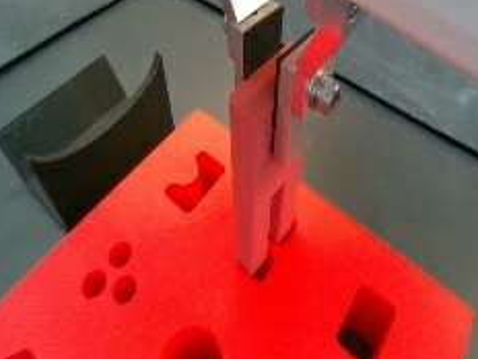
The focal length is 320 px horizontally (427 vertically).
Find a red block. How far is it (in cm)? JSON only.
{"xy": [343, 353], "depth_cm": 17.7}
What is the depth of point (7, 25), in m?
0.382
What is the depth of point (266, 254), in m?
0.210
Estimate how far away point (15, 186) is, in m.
0.299
